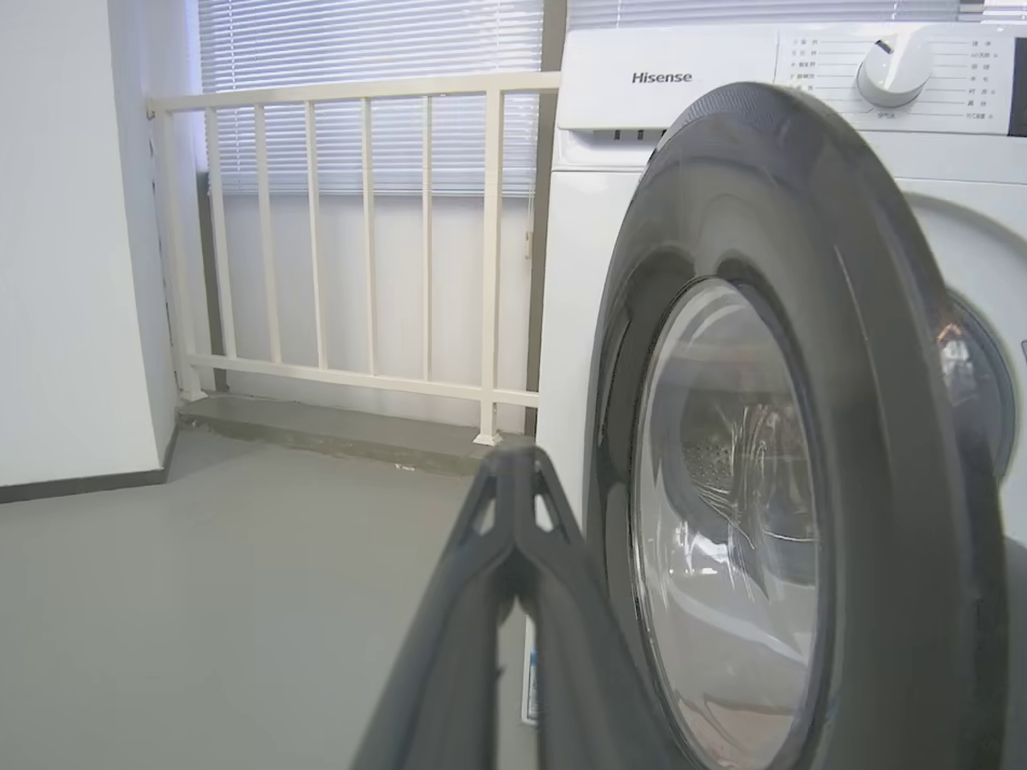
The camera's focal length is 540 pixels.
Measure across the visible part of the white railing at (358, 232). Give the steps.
Physical span ≈ 77.8 cm
Endpoints: (354, 82), (364, 387)
Span in the image = √((364 - 354)² + (387 - 82)²) = 305 px
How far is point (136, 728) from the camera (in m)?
0.662
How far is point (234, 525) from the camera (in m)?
1.163
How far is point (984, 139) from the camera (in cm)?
42.5
